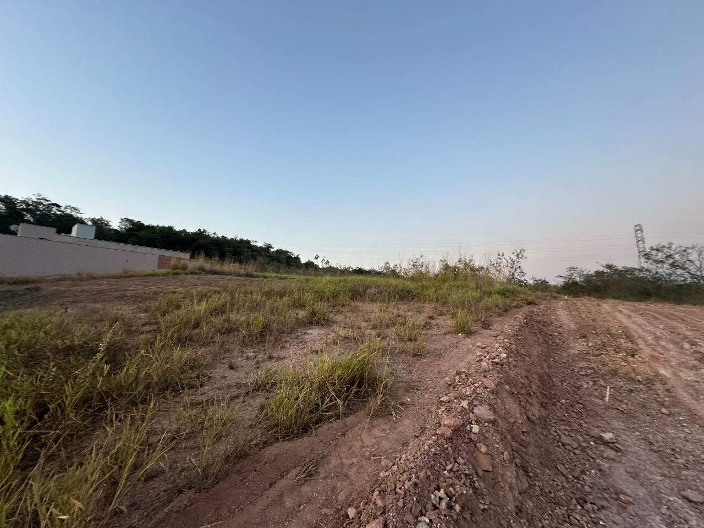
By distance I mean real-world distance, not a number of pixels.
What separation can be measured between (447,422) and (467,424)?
0.41 feet

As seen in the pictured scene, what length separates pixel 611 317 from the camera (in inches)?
201

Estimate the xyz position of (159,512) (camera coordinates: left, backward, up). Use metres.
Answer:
(0.81, -1.19, -1.05)

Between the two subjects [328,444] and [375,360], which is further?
[375,360]

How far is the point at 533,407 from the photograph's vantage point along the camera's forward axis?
2.25 metres

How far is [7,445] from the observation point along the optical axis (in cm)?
143

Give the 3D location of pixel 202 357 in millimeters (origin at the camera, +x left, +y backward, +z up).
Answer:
(1513, -2850, -950)

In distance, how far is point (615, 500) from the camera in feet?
4.84

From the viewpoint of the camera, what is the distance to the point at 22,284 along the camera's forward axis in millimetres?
7699

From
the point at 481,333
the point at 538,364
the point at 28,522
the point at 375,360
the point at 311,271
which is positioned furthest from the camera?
the point at 311,271

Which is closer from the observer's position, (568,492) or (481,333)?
(568,492)

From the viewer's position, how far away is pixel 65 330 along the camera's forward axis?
9.20 feet

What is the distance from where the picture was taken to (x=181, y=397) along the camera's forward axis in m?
2.12

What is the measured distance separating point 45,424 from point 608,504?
122 inches

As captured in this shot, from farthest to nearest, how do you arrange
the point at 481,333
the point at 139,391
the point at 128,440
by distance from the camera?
the point at 481,333 → the point at 139,391 → the point at 128,440

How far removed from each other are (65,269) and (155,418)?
22.1m

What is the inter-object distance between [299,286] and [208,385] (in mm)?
4580

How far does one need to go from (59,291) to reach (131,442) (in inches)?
276

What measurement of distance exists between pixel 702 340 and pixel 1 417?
7.03 m

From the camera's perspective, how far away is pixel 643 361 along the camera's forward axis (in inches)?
125

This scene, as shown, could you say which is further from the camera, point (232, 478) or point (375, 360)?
point (375, 360)

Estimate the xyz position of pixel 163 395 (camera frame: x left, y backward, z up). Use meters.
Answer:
(1.42, -2.12, -0.99)

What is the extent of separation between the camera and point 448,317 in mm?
4668
